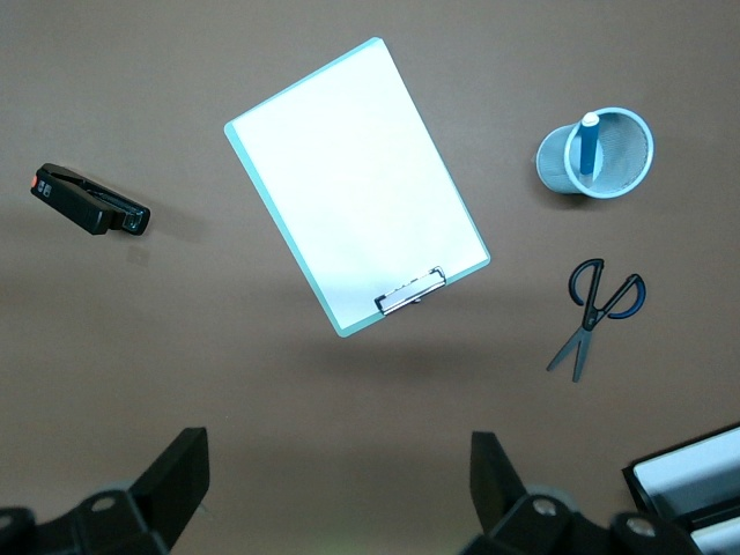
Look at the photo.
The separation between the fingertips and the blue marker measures 16 in.
